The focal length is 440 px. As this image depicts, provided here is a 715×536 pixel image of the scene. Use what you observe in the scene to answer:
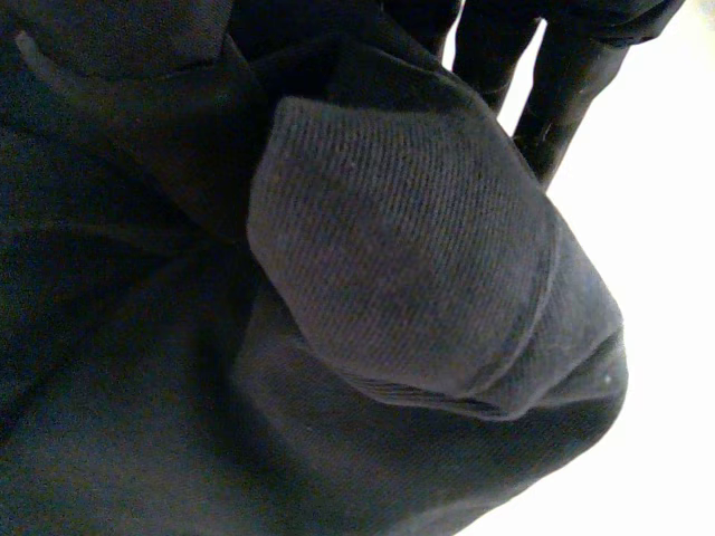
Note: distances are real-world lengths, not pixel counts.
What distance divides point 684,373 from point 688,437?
9.0cm

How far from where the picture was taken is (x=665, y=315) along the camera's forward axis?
0.671 meters

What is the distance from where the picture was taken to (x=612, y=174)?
2.356ft

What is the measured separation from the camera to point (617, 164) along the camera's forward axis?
729 millimetres

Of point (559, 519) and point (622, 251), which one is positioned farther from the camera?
point (622, 251)

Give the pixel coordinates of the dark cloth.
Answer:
[391,278]

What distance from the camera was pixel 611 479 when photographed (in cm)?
56.8

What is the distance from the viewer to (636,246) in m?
0.691

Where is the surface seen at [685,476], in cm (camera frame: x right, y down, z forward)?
(45.9, 29.3, 60.3)

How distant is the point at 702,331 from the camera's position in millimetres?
682

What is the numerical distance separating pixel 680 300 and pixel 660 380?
0.142 m

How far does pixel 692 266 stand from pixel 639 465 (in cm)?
34.2

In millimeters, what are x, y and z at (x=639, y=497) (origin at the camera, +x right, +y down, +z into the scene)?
(376, 307, 573)

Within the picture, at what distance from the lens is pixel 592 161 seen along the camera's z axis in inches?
28.03

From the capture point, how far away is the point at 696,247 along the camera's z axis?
0.733m

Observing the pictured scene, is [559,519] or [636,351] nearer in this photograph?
[559,519]

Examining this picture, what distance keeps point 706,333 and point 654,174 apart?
0.896ft
